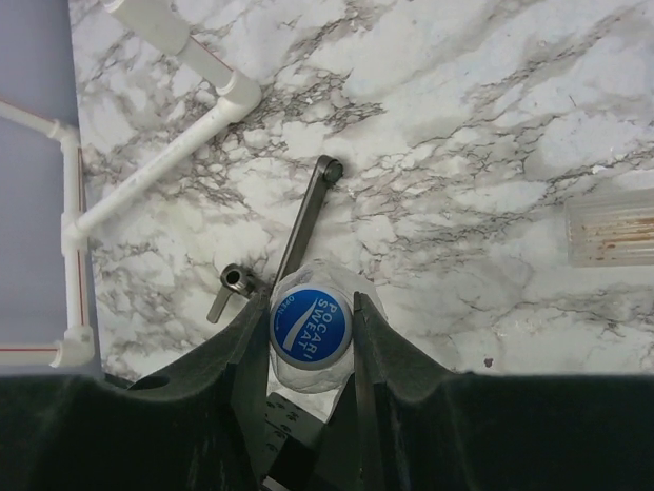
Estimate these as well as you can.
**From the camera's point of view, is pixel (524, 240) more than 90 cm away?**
no

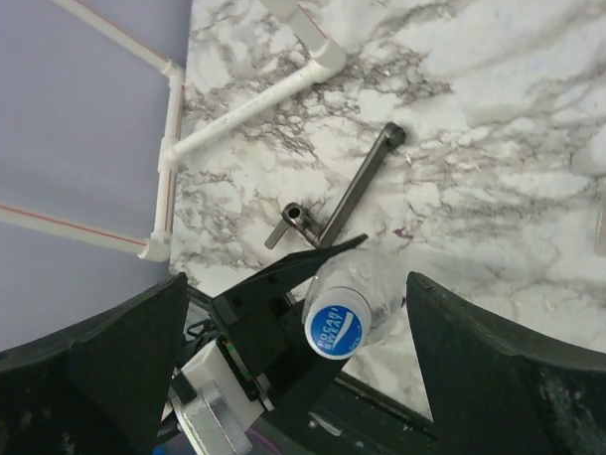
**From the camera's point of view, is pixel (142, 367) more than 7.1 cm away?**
yes

